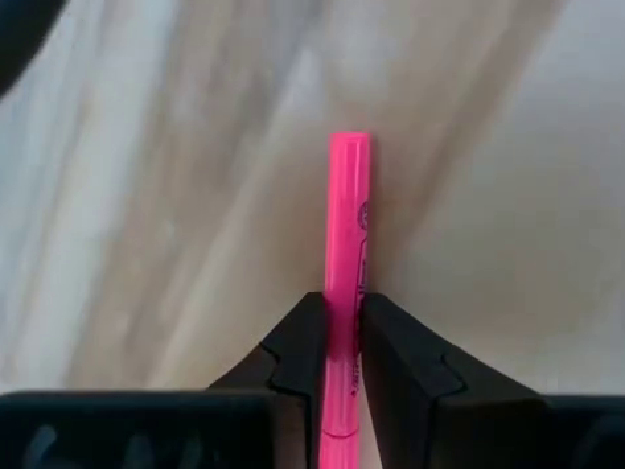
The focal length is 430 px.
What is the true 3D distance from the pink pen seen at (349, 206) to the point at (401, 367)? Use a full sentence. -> Going straight from the pink pen seen at (349, 206) to the point at (401, 367) covers 1.5 inches.
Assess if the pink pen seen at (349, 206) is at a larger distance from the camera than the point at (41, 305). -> No.
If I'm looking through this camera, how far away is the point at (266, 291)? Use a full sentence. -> From the viewpoint of this photo, the point at (266, 291) is 4.5 inches away.
